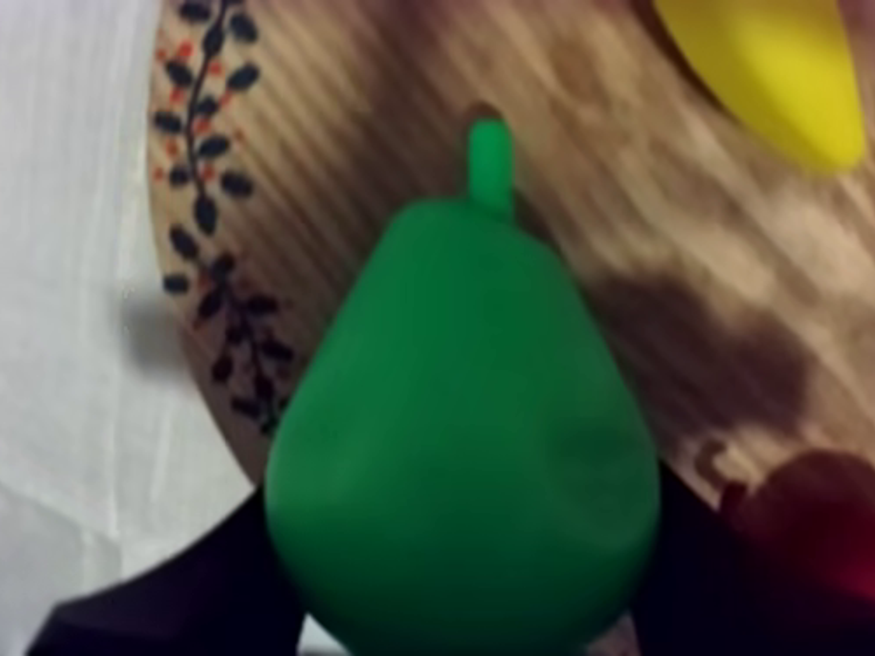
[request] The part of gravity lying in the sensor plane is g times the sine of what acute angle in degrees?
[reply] 24
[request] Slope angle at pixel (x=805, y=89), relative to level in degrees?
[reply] 18
